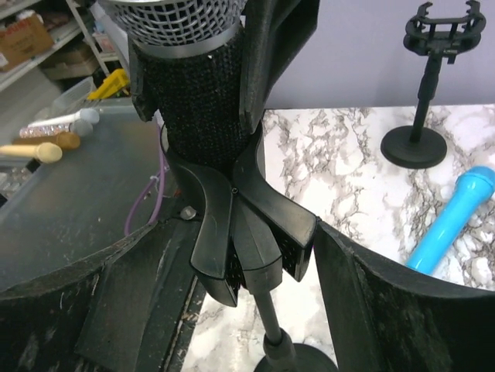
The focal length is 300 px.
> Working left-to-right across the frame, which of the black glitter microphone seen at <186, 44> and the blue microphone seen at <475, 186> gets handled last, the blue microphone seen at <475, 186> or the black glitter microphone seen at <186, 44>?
the blue microphone
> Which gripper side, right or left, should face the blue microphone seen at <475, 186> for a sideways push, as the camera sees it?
right
